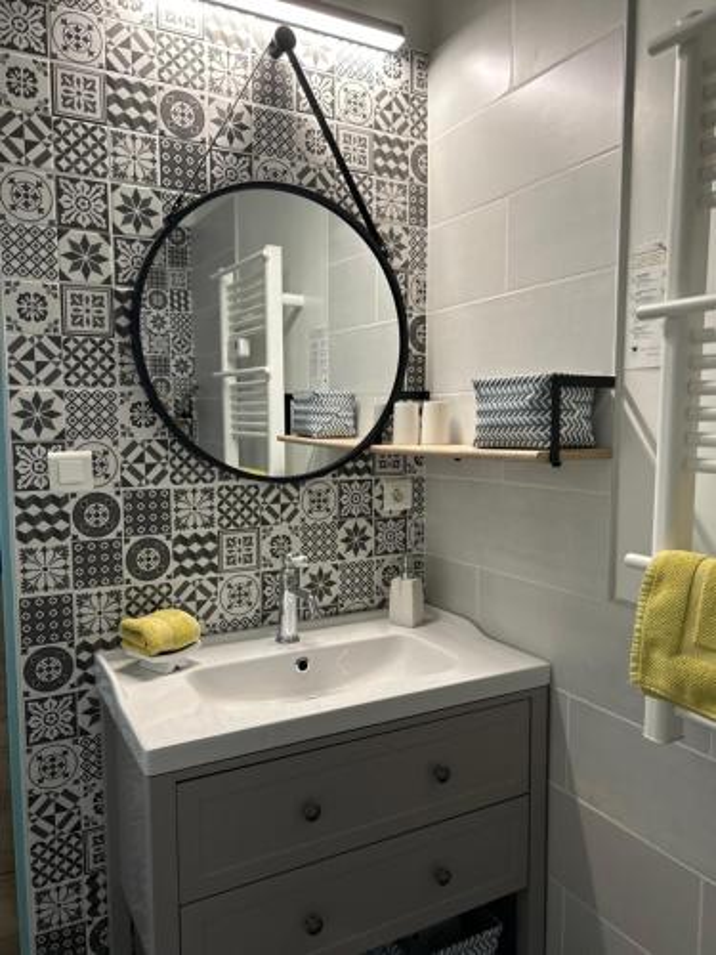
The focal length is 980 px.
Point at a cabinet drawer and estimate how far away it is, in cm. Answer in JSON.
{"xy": [346, 797], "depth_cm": 170.5}
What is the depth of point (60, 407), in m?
1.87
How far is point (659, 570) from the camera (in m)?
1.51
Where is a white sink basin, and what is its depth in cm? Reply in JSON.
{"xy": [302, 686], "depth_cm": 200.4}
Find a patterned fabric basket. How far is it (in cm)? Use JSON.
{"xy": [531, 413], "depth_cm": 175.5}
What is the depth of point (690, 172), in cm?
149.2
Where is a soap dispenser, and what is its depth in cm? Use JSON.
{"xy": [407, 598], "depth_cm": 215.6}
